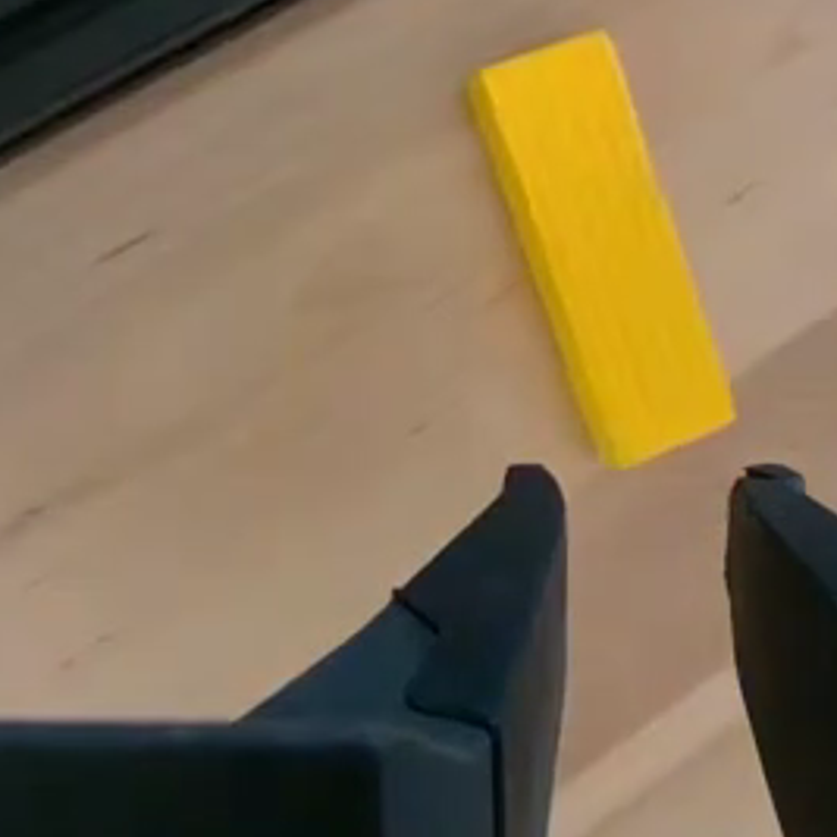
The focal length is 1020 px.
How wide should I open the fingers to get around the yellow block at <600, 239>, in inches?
Roughly 1.1 in
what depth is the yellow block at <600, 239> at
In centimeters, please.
Roughly 17.4 cm
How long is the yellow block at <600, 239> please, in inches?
Roughly 2.8 in
